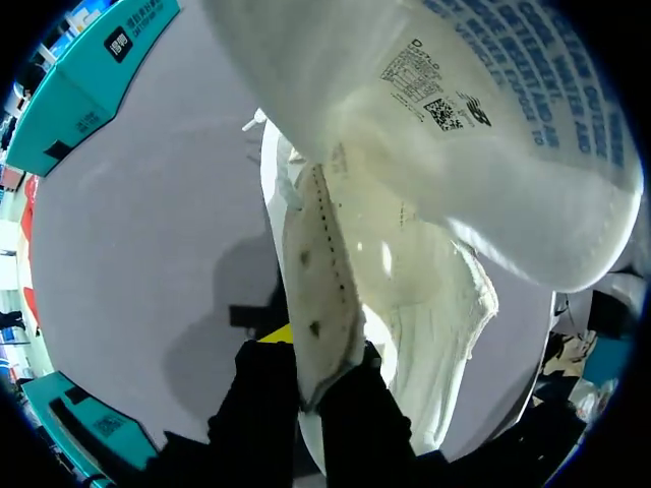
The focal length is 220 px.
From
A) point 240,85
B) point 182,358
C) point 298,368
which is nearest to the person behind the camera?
point 298,368

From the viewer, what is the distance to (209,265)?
14.9cm

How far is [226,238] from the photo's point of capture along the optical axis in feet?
0.496

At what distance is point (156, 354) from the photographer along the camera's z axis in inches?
5.44

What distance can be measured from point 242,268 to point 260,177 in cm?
7.0

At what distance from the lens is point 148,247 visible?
0.146 meters

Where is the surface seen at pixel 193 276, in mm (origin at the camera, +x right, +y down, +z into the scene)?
(-96, 27, 147)

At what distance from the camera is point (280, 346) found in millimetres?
78

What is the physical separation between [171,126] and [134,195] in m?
0.077

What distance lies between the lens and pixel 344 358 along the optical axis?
0.060m

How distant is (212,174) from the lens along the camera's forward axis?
154 mm

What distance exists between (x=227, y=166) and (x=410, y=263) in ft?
0.586

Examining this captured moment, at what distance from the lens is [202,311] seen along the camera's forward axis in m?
0.146

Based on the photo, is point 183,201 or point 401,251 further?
point 401,251

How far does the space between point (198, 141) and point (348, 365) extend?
19.6cm

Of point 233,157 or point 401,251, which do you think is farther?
point 401,251

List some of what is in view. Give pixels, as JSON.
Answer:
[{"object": "white tongue", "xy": [458, 133]}]

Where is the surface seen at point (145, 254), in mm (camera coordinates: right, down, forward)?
(-150, 11, 145)
